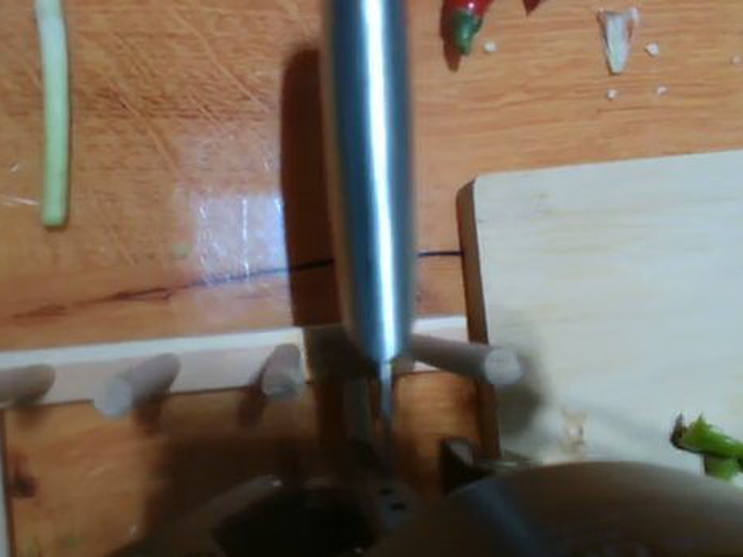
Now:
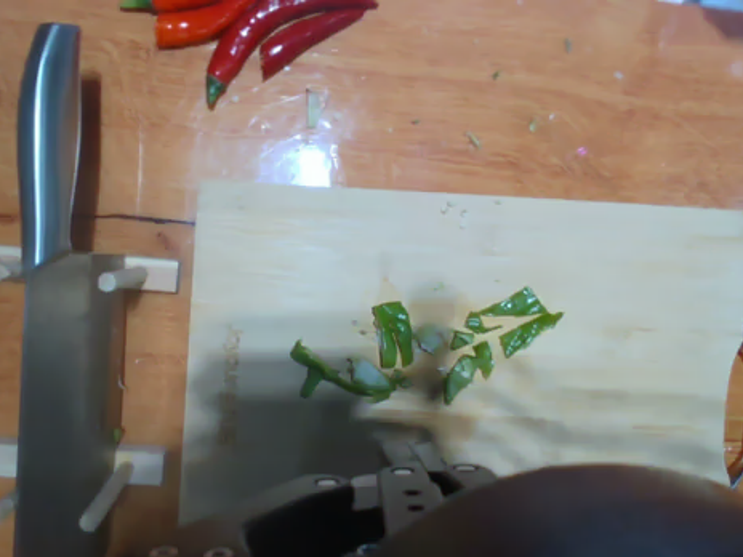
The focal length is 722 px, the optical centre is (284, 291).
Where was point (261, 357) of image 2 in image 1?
[623, 452]
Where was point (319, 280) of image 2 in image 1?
[693, 310]
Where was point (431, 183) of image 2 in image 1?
out of view
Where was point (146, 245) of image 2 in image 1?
hidden
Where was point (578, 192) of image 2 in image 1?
out of view
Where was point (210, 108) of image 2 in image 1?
[452, 67]
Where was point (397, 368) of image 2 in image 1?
out of view
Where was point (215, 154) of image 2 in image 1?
[472, 138]
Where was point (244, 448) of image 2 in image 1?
out of view
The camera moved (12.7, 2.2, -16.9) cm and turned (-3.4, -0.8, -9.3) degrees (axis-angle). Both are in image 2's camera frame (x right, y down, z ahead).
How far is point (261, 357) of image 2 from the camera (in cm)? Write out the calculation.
Match in image 1: (623, 452)
Lens distortion: small
Corrected for the turn = (623, 452) rotated by (3.4, 0.8, 9.3) degrees = (604, 461)
Shift in x = 604 - 261 = 343 px
Pixels from centre = 604 - 284 = 320 px
Depth = (focal length × move right - pixels from centre × move ahead) / shift = (722 × 12.7 - 320 × (-16.9)) / 343 = (9169.4 - (-5408)) / 343 = 14577.4 / 343 = 42.5 cm
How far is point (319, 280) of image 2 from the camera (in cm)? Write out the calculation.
Match in image 1: (693, 310)
Lens distortion: small
Corrected for the turn = (693, 310) rotated by (3.4, 0.8, 9.3) degrees = (700, 334)
Shift in x = 700 - 319 = 381 px
Pixels from centre = 700 - 284 = 416 px
Depth = (focal length × move right - pixels from centre × move ahead) / shift = (722 × 12.7 - 416 × (-16.9)) / 381 = (9169.4 - (-7030.4)) / 381 = 16199.8 / 381 = 42.5 cm
